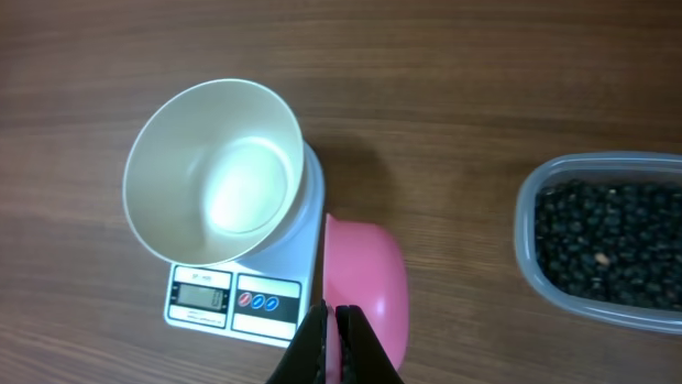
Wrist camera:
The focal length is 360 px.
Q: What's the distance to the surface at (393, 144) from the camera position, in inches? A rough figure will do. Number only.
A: 15
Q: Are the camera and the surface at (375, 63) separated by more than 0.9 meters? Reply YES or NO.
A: NO
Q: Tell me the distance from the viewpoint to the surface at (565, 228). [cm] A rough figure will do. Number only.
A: 28
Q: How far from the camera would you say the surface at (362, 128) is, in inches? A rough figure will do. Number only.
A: 15
